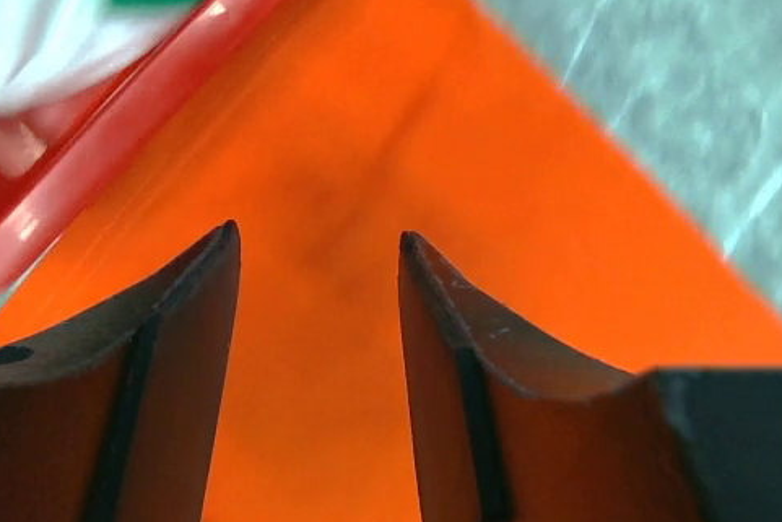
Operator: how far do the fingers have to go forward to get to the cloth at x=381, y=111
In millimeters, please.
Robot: 97
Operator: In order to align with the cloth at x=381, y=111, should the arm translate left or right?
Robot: right
